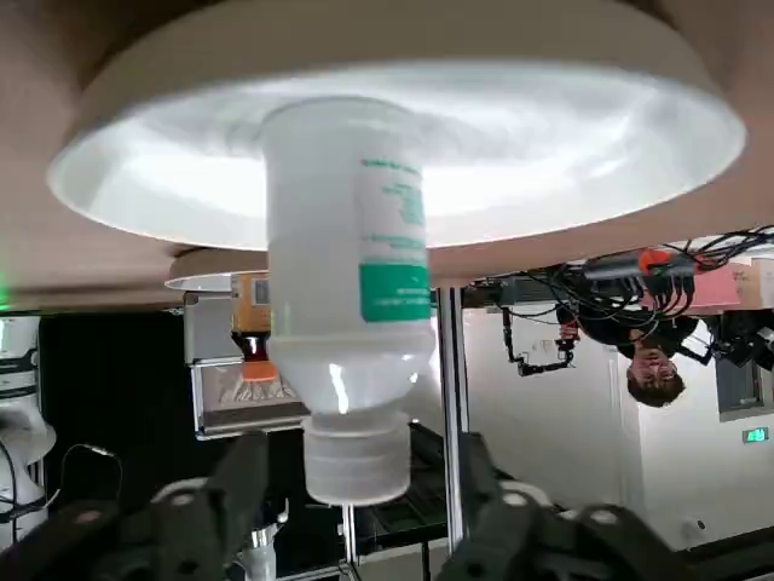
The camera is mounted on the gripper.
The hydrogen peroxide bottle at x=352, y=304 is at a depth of 111 millimetres.
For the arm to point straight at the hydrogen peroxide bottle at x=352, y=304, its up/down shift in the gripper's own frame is 54 millimetres up.
